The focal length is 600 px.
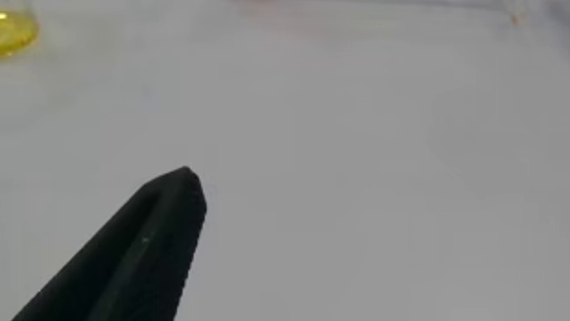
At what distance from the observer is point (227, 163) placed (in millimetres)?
359

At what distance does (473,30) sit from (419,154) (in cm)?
16.8

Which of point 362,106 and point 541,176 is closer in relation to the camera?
point 541,176

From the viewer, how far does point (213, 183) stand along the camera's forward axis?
34.7 cm

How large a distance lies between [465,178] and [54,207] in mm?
224

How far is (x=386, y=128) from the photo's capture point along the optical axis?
378 millimetres

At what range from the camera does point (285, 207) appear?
1.073 feet

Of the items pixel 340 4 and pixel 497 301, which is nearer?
pixel 497 301

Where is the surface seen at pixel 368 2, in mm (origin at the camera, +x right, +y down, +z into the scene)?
(72, -134, 518)

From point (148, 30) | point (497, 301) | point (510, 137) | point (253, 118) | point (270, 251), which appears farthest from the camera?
point (148, 30)

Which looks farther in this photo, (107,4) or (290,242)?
(107,4)

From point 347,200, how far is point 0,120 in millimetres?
225

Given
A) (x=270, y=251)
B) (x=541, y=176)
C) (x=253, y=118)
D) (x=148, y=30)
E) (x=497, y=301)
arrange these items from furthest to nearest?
(x=148, y=30) → (x=253, y=118) → (x=541, y=176) → (x=270, y=251) → (x=497, y=301)

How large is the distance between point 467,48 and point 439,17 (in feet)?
0.173

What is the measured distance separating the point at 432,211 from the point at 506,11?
259 millimetres

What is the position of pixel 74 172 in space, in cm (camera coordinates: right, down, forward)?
(-11.6, 0.8, 36.2)

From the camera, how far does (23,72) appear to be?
45.2 cm

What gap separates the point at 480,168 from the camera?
1.116 ft

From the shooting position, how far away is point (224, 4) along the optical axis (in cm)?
52.8

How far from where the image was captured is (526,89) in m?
0.402

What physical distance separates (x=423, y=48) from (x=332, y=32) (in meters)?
0.073

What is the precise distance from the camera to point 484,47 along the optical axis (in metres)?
0.451

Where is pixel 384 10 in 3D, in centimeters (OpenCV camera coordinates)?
(8.5, -12.6, 50.7)
